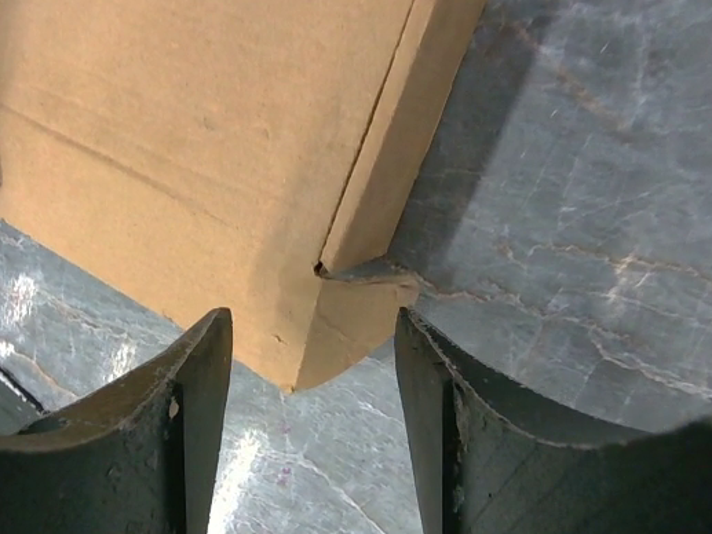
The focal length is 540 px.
what depth is the surface at (551, 11) at
Roughly is fine. Write numbers in words. -> Seven inches
The surface at (336, 505) or the surface at (266, 252), farther from camera? -> The surface at (336, 505)
How much distance separates the camera from the surface at (442, 183)? Roughly is fine. Write numbers in words. -> Seven inches
how about the surface at (490, 40), is it farther than 10 inches from the camera
Answer yes or no. -> No
For the log: distance between the surface at (266, 252) and the surface at (442, 183)? Roughly is fine. Write numbers in words. -> Three inches
